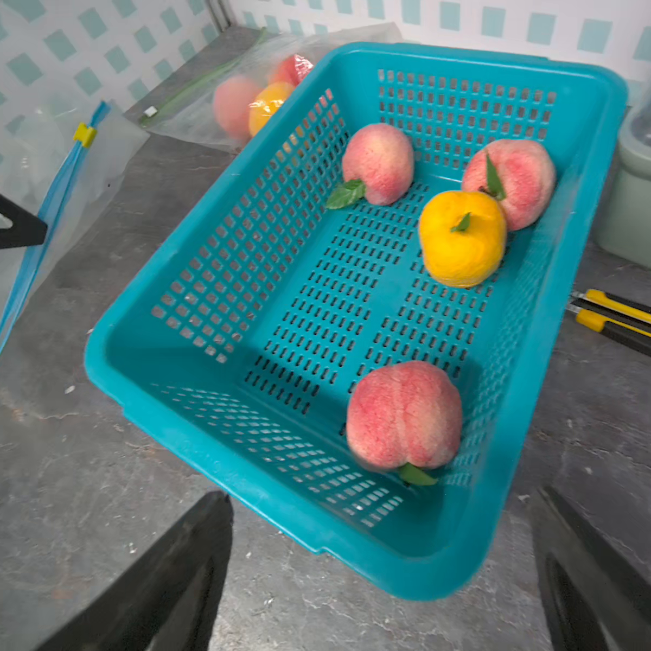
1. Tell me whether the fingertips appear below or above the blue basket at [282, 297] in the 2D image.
Below
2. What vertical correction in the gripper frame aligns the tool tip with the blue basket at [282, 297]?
Down 56mm
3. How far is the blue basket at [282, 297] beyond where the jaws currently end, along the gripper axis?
263mm
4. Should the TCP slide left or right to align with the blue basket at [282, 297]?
Left
